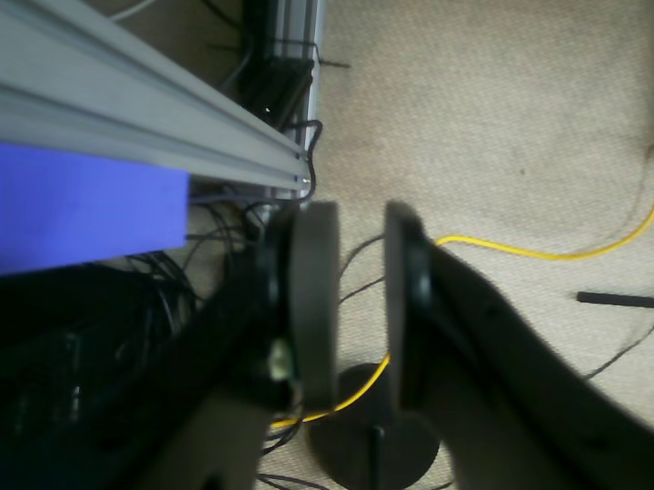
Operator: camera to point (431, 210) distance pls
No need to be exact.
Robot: 30 inches.
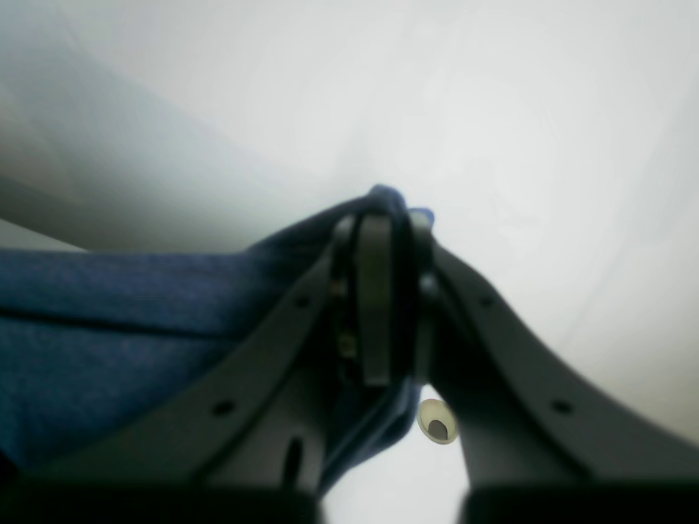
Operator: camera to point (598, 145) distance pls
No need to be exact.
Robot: 16 inches.
